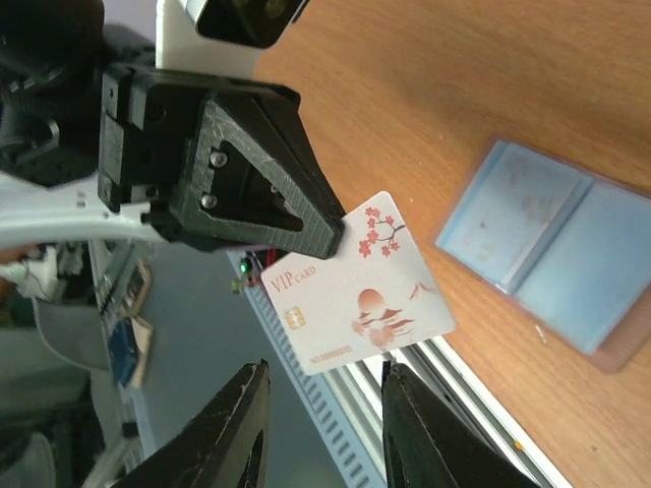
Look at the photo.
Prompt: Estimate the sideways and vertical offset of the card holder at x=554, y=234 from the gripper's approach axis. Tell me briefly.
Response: Go 152mm to the right and 39mm down.

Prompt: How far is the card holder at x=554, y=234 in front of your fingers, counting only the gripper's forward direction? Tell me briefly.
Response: I'd say 170mm.

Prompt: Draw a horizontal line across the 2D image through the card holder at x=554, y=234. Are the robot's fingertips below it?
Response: Yes.

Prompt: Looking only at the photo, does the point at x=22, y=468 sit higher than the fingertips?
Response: No.

